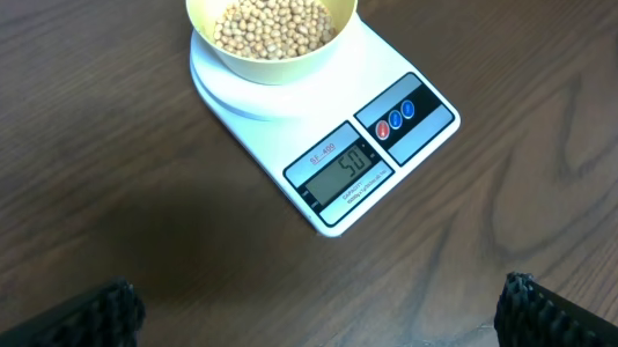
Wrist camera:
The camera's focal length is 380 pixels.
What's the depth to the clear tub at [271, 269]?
There isn't a clear tub in this view.

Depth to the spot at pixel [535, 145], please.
I'd estimate 308 millimeters.

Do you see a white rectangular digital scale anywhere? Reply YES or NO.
YES

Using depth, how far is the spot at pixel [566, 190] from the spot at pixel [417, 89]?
It's about 145 millimeters.

